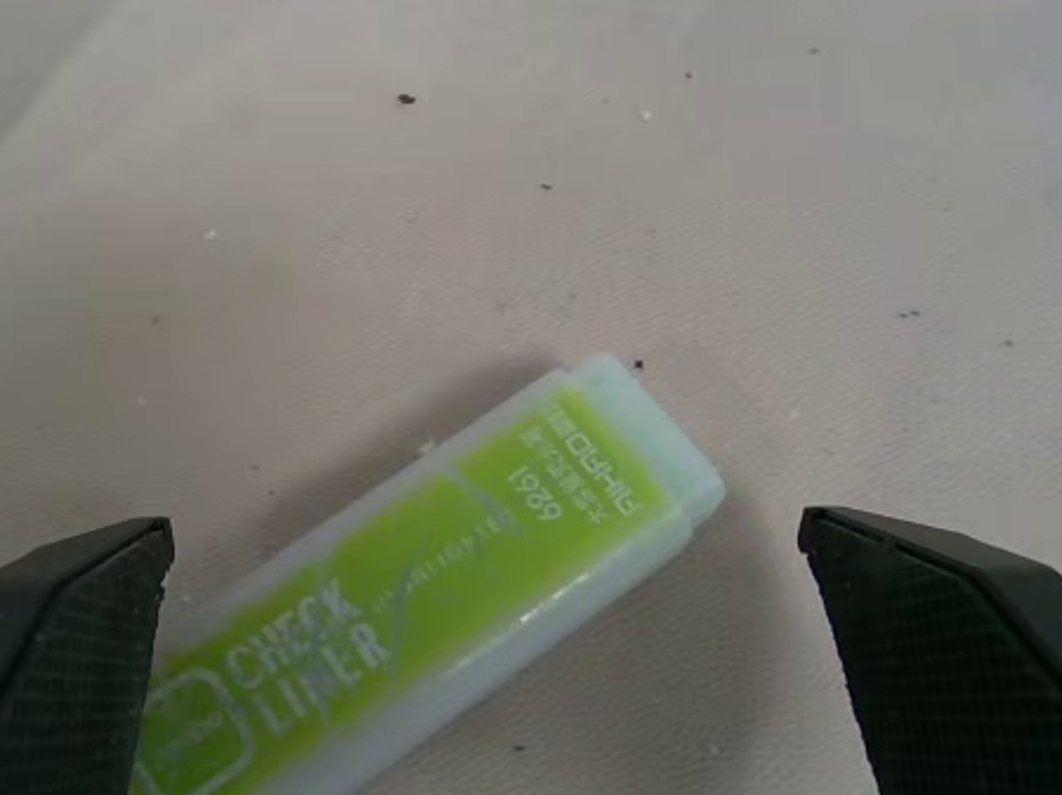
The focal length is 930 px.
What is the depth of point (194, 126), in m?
0.135
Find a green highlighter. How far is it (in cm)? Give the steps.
Position in the image: (404, 631)
Endpoints: (270, 562), (409, 752)
Apparent size = √((409 - 270)² + (752 - 562)²) = 235 px
Real size ≈ 2.5 cm
Depth = focal length · real size / apparent size = 930 · 2.5 / 235 = 9.9 cm
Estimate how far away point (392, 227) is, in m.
0.128
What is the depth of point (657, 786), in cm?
9.8
